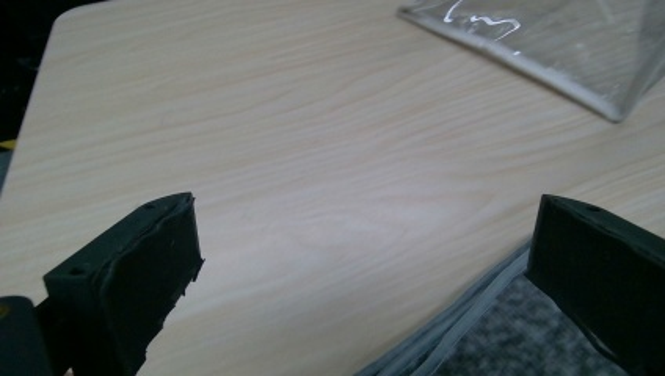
distance the spot at pixel (388,90) and the spot at pixel (44,112)
Give it in cm. Just the number.
27.8
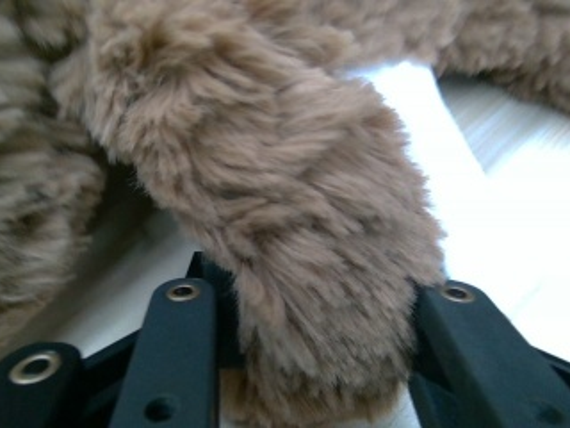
distance the spot at pixel (351,264) and the spot at pixel (430,49)
Give it in cm. Just the number.
10.4
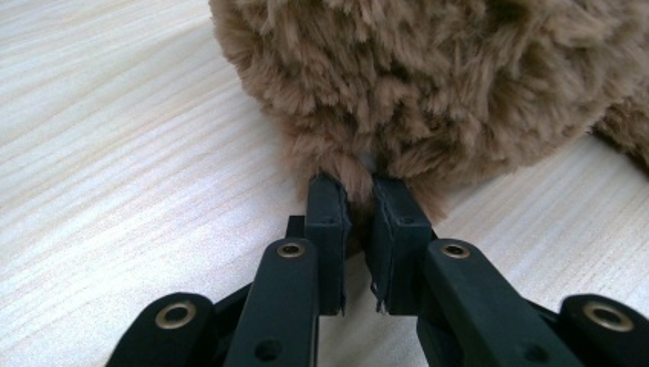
distance the spot at pixel (283,190) and the spot at pixel (140,305)
Give it in cm. Just the number.
5.8
